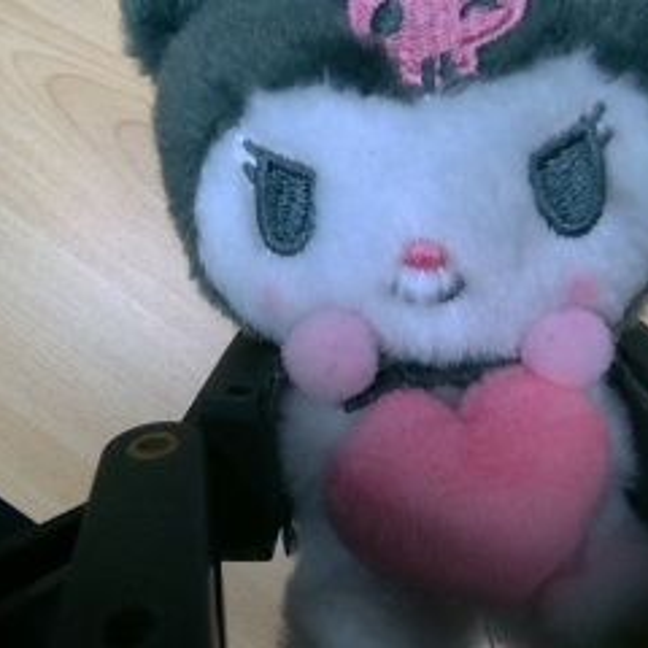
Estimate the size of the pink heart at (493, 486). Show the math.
Physical size ≈ 2.8 cm
Opposite edges: (355, 430), (588, 526)
Size in the image = √((588 - 355)² + (526 - 430)²) = 252 px
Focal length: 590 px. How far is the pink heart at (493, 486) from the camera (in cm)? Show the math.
Distance = focal length · physical size / size in the image = 590 · 2.8 / 252 = 6.6 cm
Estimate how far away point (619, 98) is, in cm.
6.0
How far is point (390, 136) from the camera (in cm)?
6.1
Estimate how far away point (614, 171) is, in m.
0.063
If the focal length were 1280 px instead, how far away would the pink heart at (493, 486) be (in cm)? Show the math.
Distance = focal length · physical size / size in the image = 1280 · 2.8 / 252 = 14.2 cm
